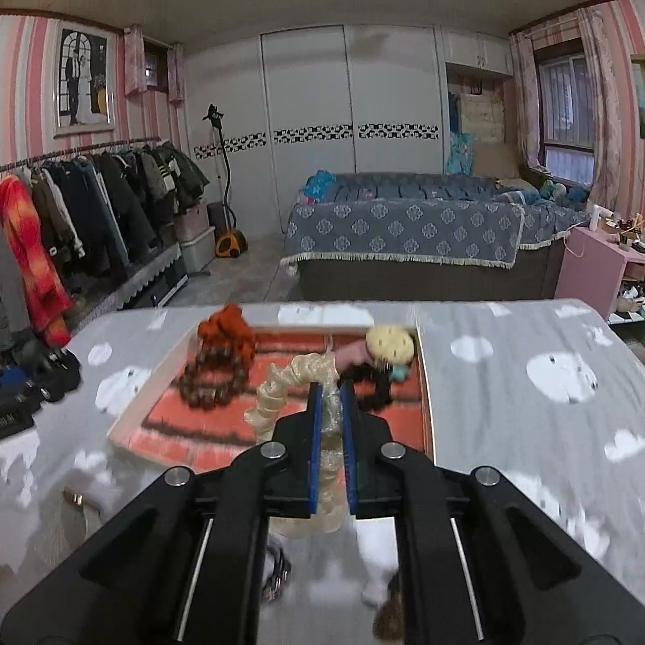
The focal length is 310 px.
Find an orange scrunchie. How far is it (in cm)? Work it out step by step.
Location: (224, 328)
Endpoints: (206, 319), (255, 345)
Apparent span = √((255 − 206)² + (345 − 319)²) = 55 px
True span ≈ 7.8 cm
Depth = focal length × true span ÷ apparent span = 310 × 7.8 ÷ 55 = 44.0 cm
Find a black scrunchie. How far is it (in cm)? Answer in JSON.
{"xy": [381, 399], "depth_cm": 31.8}
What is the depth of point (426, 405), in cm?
28.9
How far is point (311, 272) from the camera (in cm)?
164.9
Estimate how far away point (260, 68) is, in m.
2.564
